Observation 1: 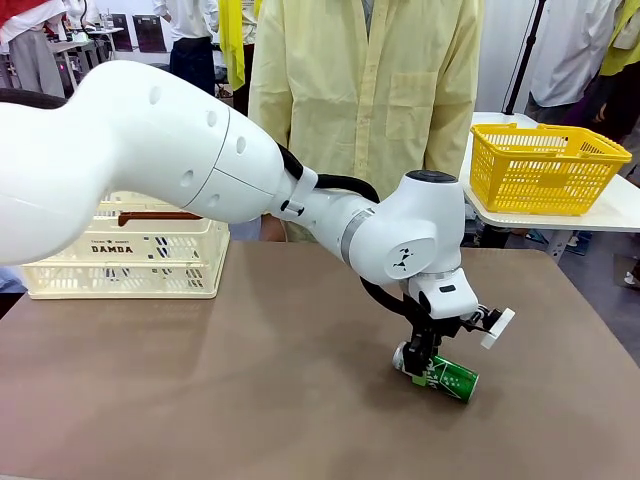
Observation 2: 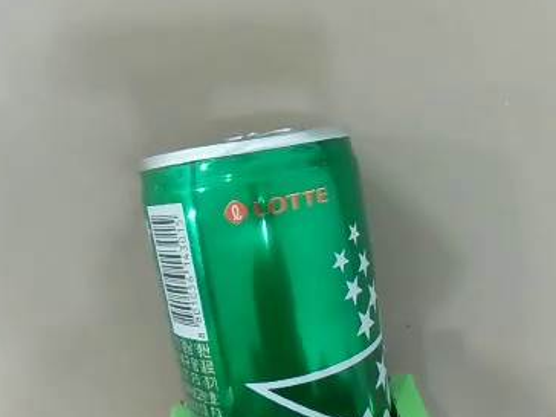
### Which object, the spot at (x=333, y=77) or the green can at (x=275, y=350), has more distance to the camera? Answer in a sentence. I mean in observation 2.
The spot at (x=333, y=77) is more distant.

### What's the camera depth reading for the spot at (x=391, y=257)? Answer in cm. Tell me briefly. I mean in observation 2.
16.3 cm or so.

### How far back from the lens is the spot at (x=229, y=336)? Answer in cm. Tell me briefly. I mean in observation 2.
Estimated at 11.5 cm.

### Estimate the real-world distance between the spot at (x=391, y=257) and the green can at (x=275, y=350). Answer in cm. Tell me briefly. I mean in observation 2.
Best guess: 6.1 cm.

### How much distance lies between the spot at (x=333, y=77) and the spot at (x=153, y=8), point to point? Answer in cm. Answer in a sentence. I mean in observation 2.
I get 5.6 cm.

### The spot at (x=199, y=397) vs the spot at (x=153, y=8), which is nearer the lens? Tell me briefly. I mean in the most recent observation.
Looks like the spot at (x=199, y=397).

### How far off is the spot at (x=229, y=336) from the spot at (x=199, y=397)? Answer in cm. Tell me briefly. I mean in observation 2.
1.7 cm or so.

